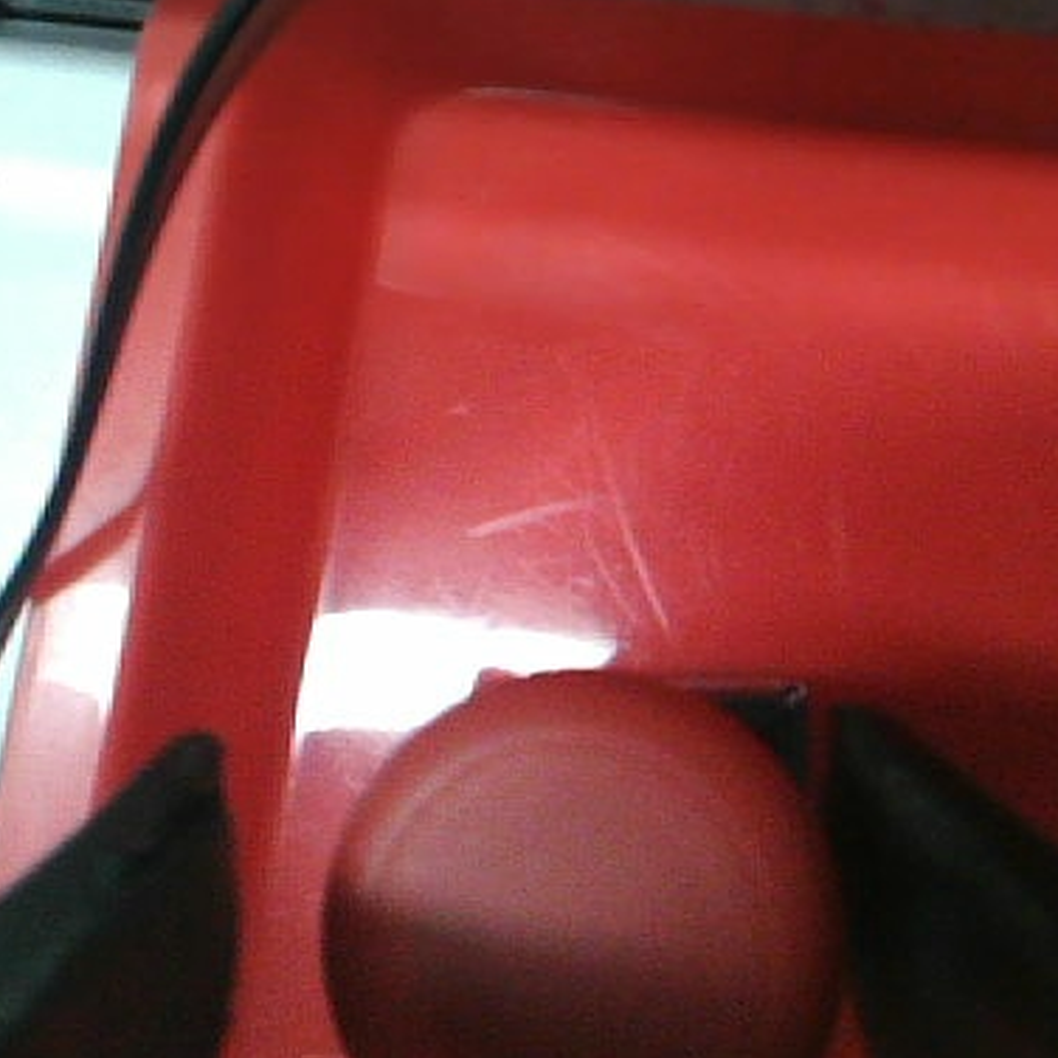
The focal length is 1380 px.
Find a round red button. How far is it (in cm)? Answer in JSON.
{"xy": [583, 935], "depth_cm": 9.9}
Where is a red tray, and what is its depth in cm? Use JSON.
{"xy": [893, 370], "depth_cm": 17.5}
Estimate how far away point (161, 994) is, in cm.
9.8
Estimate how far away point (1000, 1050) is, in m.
0.085
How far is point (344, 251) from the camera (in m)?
0.179
